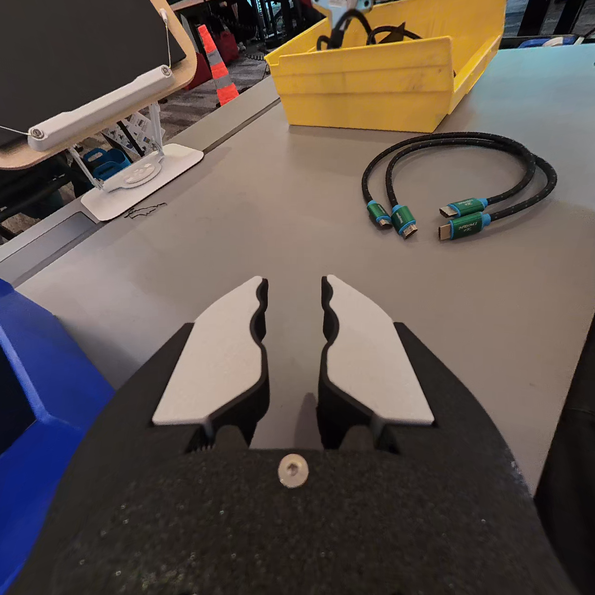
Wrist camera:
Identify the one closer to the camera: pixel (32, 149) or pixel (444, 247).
pixel (444, 247)
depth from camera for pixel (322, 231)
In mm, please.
290
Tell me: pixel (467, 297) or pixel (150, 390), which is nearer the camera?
pixel (150, 390)
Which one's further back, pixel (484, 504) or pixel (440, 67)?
pixel (440, 67)
